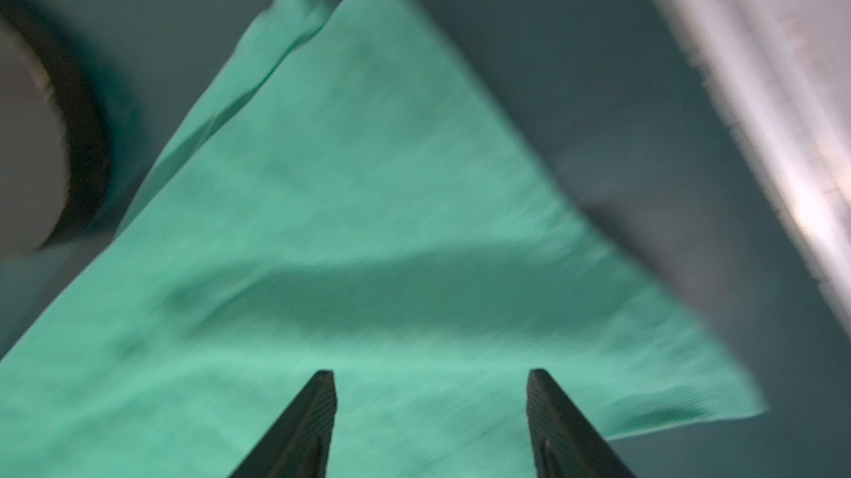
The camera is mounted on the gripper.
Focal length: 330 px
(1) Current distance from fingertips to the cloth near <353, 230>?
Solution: approximately 0.08 m
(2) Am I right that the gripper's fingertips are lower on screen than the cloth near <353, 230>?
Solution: yes
